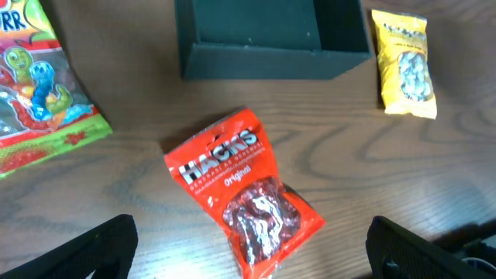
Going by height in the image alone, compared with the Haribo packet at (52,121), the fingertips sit lower.
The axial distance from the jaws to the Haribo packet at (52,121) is 4.8 in.
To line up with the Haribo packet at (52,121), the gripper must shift left.
